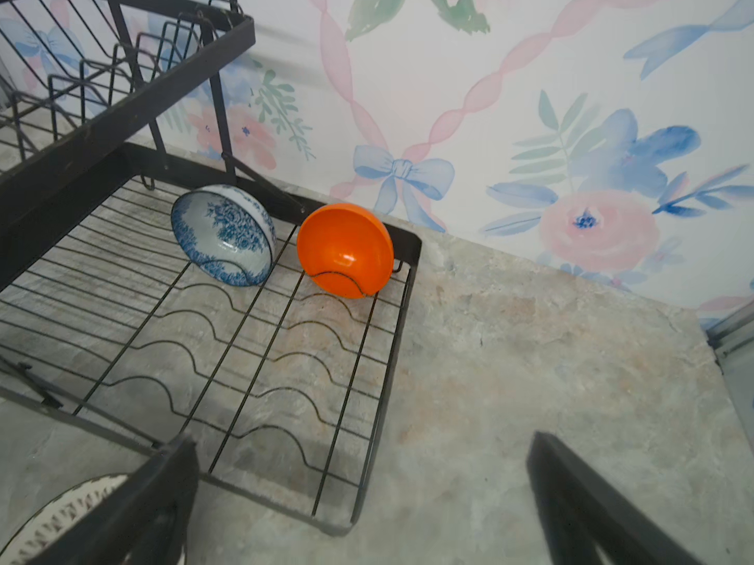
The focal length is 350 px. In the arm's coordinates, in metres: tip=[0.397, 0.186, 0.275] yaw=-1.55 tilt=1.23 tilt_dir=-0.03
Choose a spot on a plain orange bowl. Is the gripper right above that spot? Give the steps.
Plain orange bowl: pixel (344, 249)
Going straight down, the gripper lands at: (314, 556)
Error right in the image ≈ 0.007 m
Error up in the image ≈ 0.259 m
Image right, in the arm's axes = (cos(yaw), sin(yaw)) = (cos(-1.55), sin(-1.55)) = (0.021, -1.000)
Image up, in the arm's axes = (-sin(yaw), cos(yaw)) = (1.000, 0.021)
Move = error right * image right + error up * image up = 0.007 * (0.021, -1.000) + 0.259 * (1.000, 0.021) = (0.259, -0.002) m
New position = tip + move = (0.397, 0.186) + (0.259, -0.002) = (0.656, 0.184) m
Distance to move = sqrt(0.259^2 + (-0.002)^2) = 0.259 m
Lined up (within 0.02 m)? 0.259 >= 0.02, so no
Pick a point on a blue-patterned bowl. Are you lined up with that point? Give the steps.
Blue-patterned bowl: pixel (222, 236)
Going straight down, the gripper lands at: (314, 556)
Error right in the image ≈ -0.139 m
Error up in the image ≈ 0.277 m
Image right, in the arm's axes = (cos(yaw), sin(yaw)) = (cos(-1.55), sin(-1.55)) = (0.021, -1.000)
Image up, in the arm's axes = (-sin(yaw), cos(yaw)) = (1.000, 0.021)
Move = error right * image right + error up * image up = -0.139 * (0.021, -1.000) + 0.277 * (1.000, 0.021) = (0.274, 0.145) m
New position = tip + move = (0.397, 0.186) + (0.274, 0.145) = (0.671, 0.331) m
Distance to move = sqrt(0.274^2 + 0.145^2) = 0.310 m
Lined up (within 0.02 m)? 0.310 >= 0.02, so no
